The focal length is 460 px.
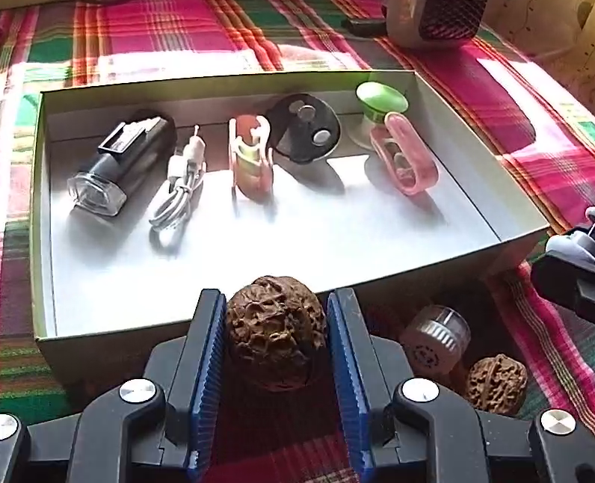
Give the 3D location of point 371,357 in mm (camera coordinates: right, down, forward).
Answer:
(16, 25, 95)

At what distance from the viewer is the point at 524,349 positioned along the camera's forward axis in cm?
21.3

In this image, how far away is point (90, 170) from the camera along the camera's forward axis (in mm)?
198

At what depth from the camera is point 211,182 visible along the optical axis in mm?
240

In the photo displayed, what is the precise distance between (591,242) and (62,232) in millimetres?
229

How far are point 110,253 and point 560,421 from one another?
18.7cm

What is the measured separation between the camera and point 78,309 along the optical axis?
0.582ft

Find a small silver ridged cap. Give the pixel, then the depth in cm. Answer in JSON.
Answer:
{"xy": [436, 336], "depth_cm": 17.8}

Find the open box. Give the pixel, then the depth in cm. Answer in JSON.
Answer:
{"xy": [463, 193], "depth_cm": 27.8}

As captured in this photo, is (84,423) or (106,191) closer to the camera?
(84,423)

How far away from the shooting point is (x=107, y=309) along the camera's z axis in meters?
0.182

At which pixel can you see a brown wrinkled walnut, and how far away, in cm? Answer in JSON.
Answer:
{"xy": [275, 339], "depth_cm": 11.0}

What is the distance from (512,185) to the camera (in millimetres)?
241

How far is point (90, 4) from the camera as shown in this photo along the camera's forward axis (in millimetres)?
355

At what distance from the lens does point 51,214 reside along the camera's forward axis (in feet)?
0.665

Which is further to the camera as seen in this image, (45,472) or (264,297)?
(264,297)

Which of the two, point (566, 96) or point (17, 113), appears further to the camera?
point (566, 96)

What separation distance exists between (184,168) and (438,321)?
144mm

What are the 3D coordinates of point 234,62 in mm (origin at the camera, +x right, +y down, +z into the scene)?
(-47, -133, 324)

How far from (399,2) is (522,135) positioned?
0.526 ft
